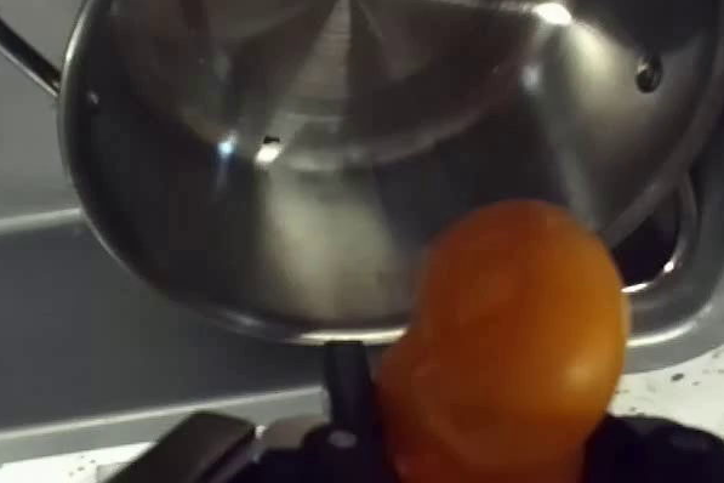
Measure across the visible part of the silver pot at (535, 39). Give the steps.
True size ≈ 12.6 cm
Opposite edges: (62, 101), (723, 101)
Size in the image = 723 − 62 = 661 px
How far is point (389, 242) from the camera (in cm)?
21.0
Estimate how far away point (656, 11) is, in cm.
17.1
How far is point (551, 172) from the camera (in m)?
0.199
